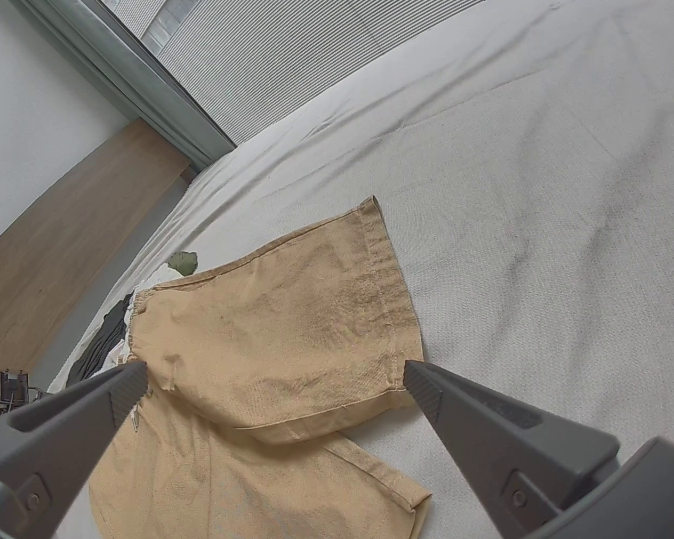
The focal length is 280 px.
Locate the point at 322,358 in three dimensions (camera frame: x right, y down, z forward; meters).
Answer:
(-0.010, 0.074, 0.228)

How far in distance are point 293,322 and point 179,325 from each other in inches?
8.07

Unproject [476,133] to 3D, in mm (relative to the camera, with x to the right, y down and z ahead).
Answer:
(175, -153, 298)

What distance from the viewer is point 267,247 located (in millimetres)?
405

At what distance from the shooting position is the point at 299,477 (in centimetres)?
17.4

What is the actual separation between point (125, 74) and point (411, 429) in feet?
5.13

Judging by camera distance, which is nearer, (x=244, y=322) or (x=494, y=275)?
(x=494, y=275)

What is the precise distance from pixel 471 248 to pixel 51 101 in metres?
1.69

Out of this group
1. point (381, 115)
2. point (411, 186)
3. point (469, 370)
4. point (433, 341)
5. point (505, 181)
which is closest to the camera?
point (469, 370)

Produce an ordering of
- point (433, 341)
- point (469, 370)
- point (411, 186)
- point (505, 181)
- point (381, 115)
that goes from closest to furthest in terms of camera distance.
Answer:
point (469, 370), point (433, 341), point (505, 181), point (411, 186), point (381, 115)

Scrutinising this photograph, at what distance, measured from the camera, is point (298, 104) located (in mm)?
1097

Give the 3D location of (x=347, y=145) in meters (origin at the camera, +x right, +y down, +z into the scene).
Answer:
(0.025, -0.224, 0.477)

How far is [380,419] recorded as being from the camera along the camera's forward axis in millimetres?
181

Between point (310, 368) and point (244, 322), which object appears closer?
point (310, 368)

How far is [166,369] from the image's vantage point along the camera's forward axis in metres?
0.28

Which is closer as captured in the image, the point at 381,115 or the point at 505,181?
the point at 505,181

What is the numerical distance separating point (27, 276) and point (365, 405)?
1159 mm

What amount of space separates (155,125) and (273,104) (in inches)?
25.31

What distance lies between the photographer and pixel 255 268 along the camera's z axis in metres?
0.39

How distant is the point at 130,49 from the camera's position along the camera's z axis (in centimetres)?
78.4

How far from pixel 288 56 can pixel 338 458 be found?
1278 millimetres

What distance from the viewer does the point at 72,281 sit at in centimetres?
73.7

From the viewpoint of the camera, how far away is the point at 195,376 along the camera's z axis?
0.25 m
